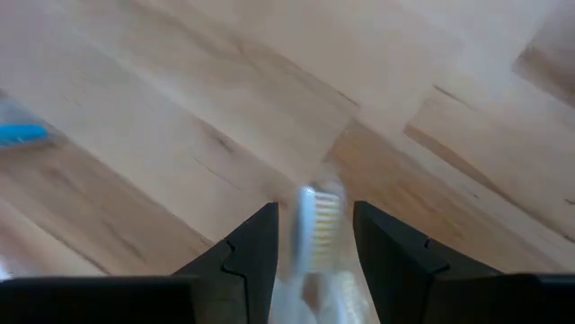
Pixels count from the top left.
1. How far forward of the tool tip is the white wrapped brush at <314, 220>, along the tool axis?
0.6 inches
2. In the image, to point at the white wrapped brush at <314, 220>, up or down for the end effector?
down
